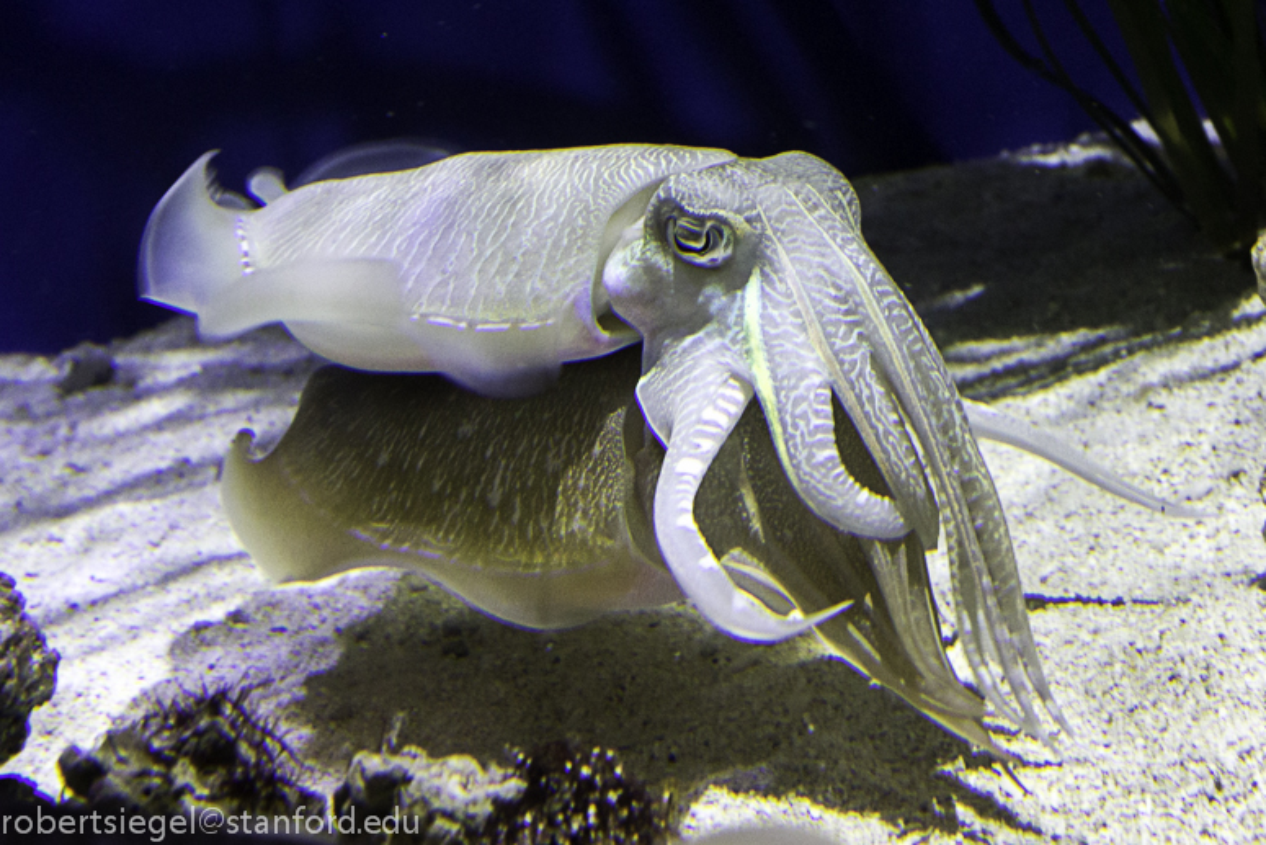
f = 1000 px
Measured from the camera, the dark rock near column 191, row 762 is 10.9 in away.
